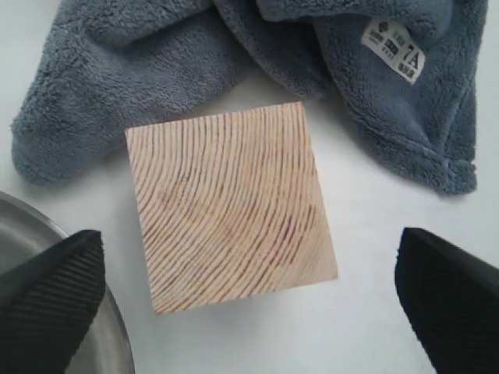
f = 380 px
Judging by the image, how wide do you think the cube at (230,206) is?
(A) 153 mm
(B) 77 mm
B
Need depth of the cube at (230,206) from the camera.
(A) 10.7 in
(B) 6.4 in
B
